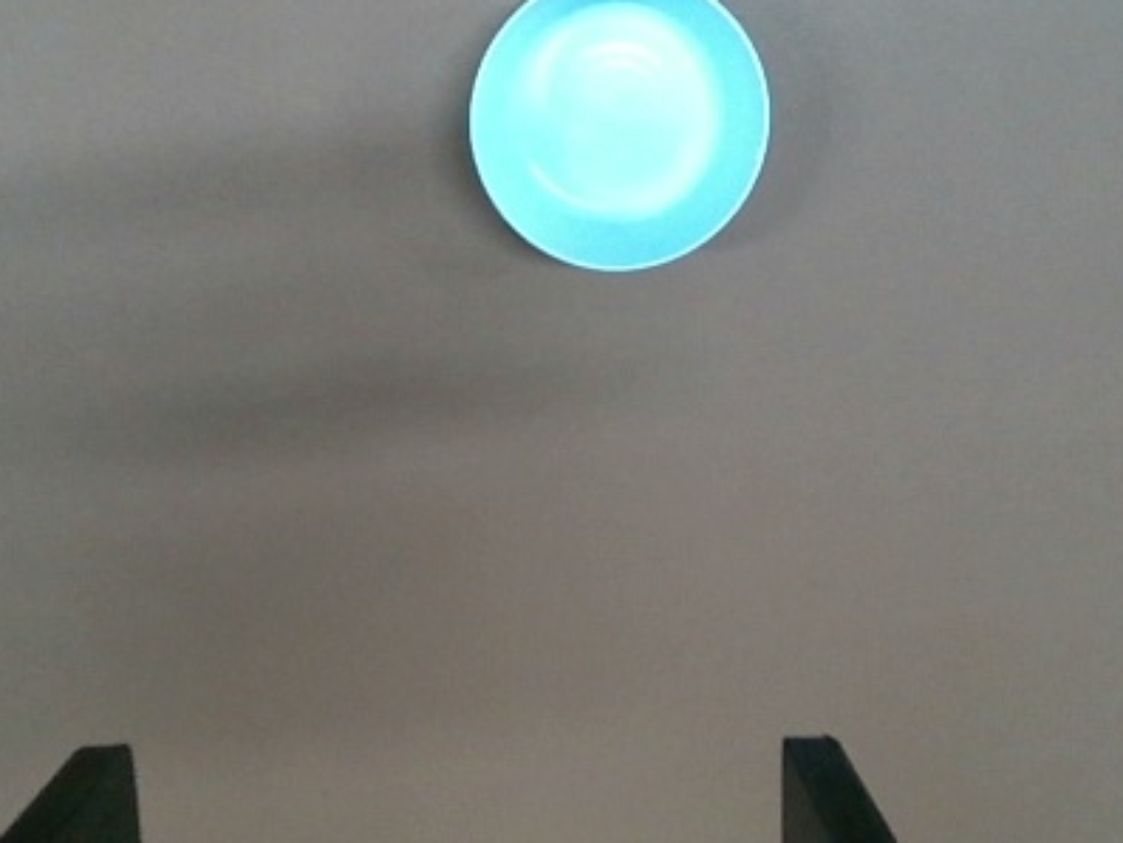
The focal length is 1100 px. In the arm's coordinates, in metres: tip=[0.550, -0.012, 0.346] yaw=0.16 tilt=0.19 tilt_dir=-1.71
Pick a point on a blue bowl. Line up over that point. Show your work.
Blue bowl: pixel (618, 103)
Spot straight below the gripper: (544, 269)
Offset right in the image ≈ 0.032 m
Offset up in the image ≈ 0.075 m
Image right, in the arm's axes = (cos(yaw), sin(yaw)) = (cos(0.16), sin(0.16)) = (0.987, 0.159)
Image up, in the arm's axes = (-sin(yaw), cos(yaw)) = (-0.159, 0.987)
Move = offset right × image right + offset up × image up = 0.032 × (0.987, 0.159) + 0.075 × (-0.159, 0.987) = (0.020, 0.079) m
New position = tip + move = (0.550, -0.012) + (0.020, 0.079) = (0.570, 0.067) m
Distance to move = √(0.020² + 0.079²) = 0.081 m
Lined up already (within 0.02 m)? 0.081 ≥ 0.02, so no
